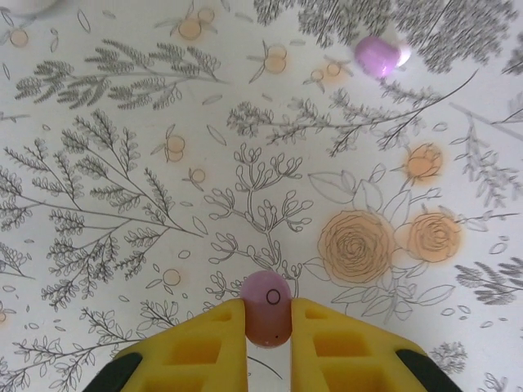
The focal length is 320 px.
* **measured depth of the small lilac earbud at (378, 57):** 16 centimetres
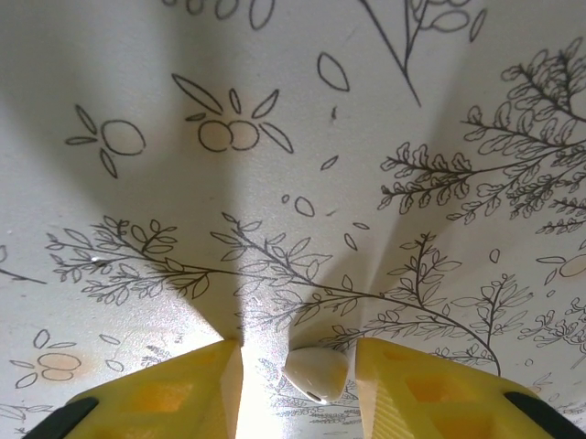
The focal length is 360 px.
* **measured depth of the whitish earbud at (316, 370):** 9 centimetres
